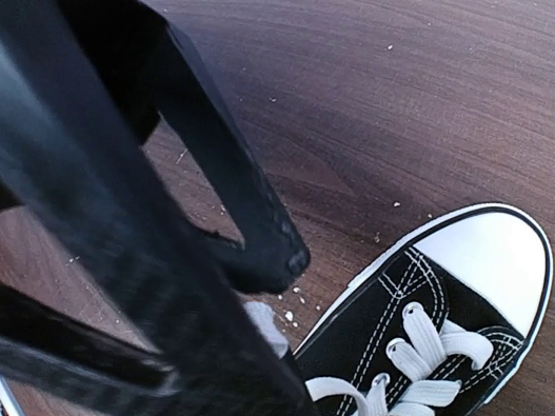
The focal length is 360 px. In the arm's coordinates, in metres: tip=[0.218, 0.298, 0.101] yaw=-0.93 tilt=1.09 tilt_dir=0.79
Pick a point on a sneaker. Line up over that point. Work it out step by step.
Sneaker: pixel (431, 330)
Spot straight below the gripper: (265, 356)
Error right in the image ≈ 0.056 m
Error up in the image ≈ 0.008 m
Image right, in the arm's axes = (cos(yaw), sin(yaw)) = (cos(-0.93), sin(-0.93)) = (0.598, -0.802)
Image up, in the arm's axes = (-sin(yaw), cos(yaw)) = (0.802, 0.598)
Move = error right × image right + error up × image up = 0.056 × (0.598, -0.802) + 0.008 × (0.802, 0.598) = (0.040, -0.040) m
New position = tip + move = (0.218, 0.298) + (0.040, -0.040) = (0.258, 0.258) m
Length of the move = √(0.040² + (-0.040)²) = 0.057 m
Lined up before the move (within 0.02 m)? 0.057 ≥ 0.02, so no
